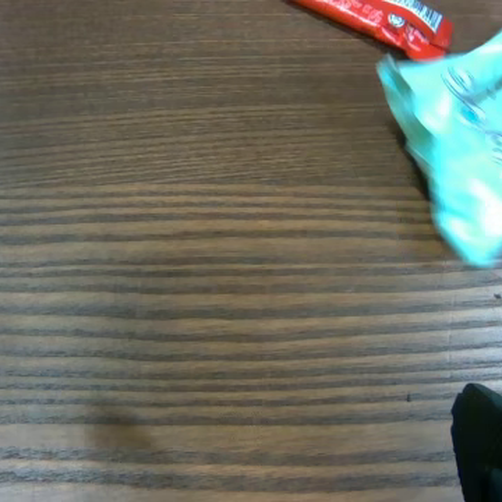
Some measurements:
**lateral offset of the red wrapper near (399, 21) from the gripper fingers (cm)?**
Right by 8.3 cm

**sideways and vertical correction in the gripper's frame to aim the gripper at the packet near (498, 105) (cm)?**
Right by 11.2 cm; up by 4.6 cm

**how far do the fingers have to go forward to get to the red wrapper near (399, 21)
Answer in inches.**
6.3 in

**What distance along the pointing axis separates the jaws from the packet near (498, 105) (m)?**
0.117 m

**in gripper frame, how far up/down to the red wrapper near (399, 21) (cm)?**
Up by 7.6 cm

